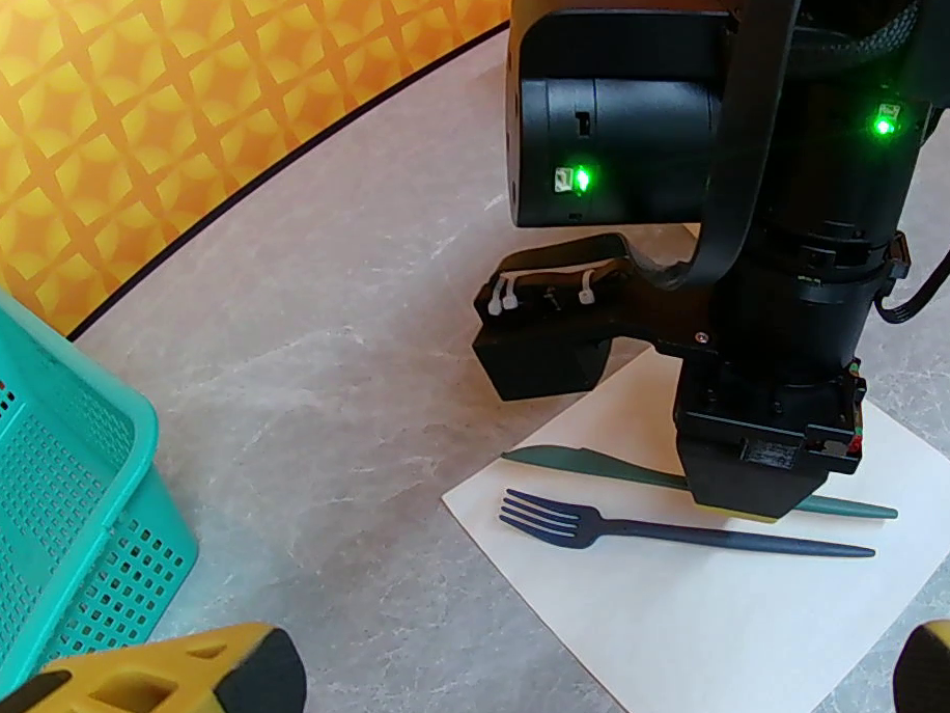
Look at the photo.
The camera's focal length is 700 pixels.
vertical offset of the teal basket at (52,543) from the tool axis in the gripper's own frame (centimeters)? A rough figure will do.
21 centimeters down
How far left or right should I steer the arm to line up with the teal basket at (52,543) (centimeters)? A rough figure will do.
34 centimeters to the left
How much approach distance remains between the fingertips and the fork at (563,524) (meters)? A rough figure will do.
about 0.18 meters
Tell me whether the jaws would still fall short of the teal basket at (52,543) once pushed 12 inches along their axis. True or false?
false
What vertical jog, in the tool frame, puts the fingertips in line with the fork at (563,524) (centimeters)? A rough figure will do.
15 centimeters down
